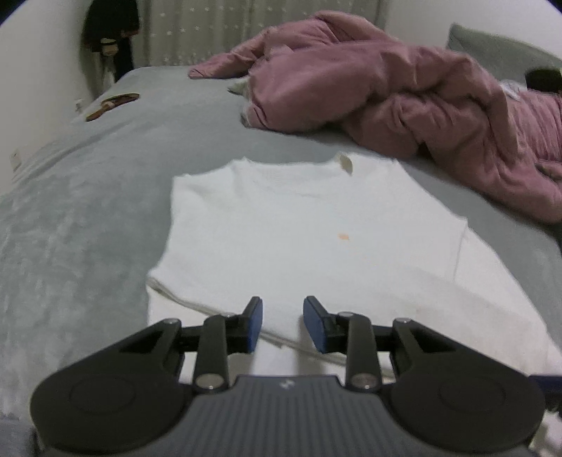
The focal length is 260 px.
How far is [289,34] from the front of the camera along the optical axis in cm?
52.9

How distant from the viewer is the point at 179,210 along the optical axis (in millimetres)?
235

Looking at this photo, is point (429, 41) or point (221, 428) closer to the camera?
point (221, 428)

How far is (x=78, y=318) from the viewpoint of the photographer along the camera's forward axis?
14.8 centimetres

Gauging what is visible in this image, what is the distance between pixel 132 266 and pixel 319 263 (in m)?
0.156

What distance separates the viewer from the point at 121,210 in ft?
0.781

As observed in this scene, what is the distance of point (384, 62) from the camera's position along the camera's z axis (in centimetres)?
32.2

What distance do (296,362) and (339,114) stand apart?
39.5 centimetres

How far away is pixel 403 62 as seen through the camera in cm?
31.2

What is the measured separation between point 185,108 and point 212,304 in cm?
51.7

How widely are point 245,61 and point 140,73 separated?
0.597 m

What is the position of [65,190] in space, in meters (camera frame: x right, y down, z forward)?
(-0.293, -0.068, 0.248)

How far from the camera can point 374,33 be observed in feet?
1.532

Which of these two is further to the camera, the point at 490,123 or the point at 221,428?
the point at 490,123

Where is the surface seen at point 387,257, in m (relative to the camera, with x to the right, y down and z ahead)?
(0.087, 0.013, 0.218)

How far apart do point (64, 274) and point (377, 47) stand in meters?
0.537

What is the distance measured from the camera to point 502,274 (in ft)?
0.727

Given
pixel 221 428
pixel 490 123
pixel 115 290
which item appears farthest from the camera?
pixel 490 123

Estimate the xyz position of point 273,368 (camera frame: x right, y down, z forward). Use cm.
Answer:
(-0.9, 7.9, 15.0)

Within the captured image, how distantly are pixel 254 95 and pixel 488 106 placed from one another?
1.428 ft

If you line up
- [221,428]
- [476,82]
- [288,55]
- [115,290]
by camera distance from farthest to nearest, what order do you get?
[288,55], [476,82], [115,290], [221,428]

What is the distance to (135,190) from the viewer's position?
264 millimetres
